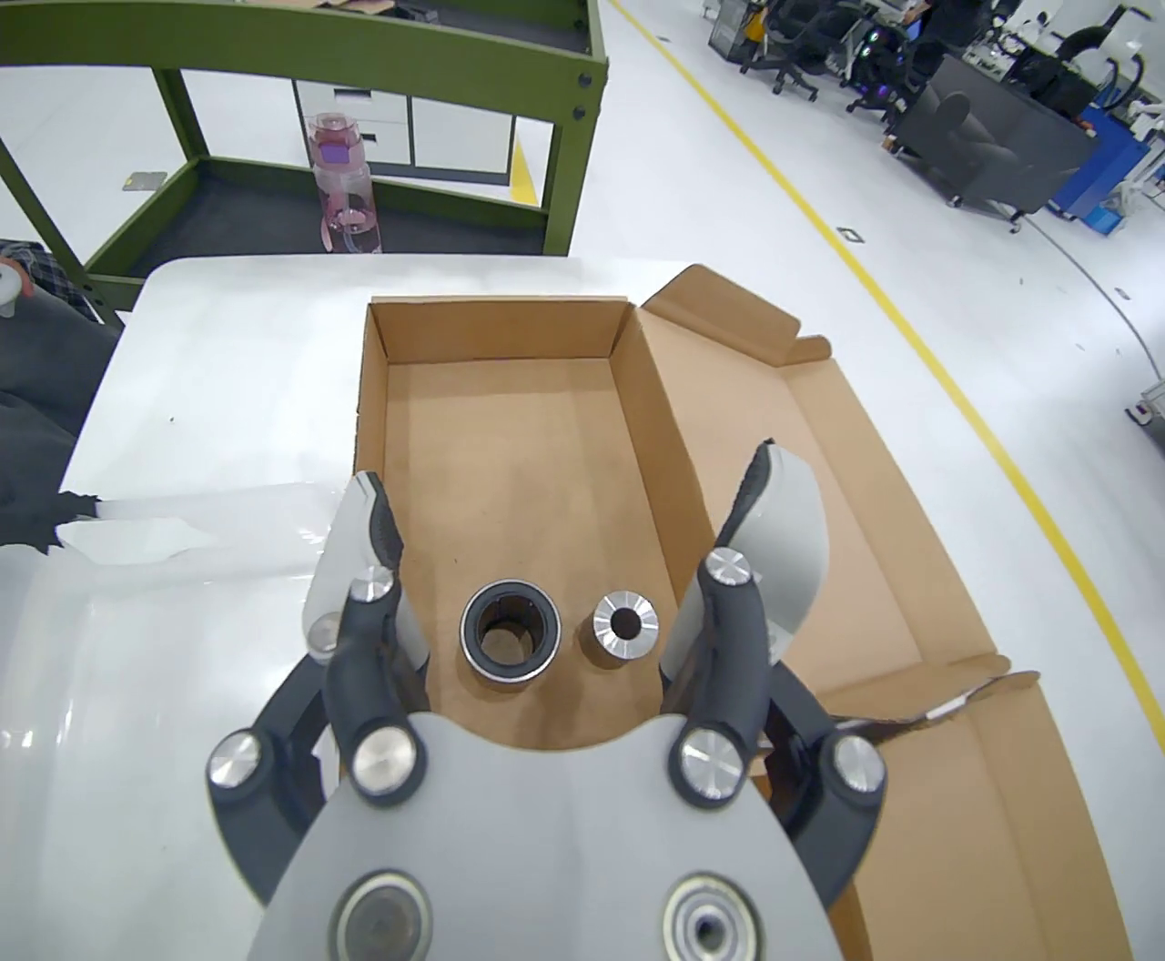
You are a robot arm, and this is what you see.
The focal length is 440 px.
How wide is the black-rimmed steel sleeve at (511, 629) where the fingers would close on it, in millimeters? Just the number.

51

If you stretched a string from the smaller silver cylinder at (623, 624) straight to the black-rimmed steel sleeve at (511, 629), how long would it be, in millimeters? Just the number.

71

i need the depth for the black-rimmed steel sleeve at (511, 629)
[millimeters] Just the number.

275

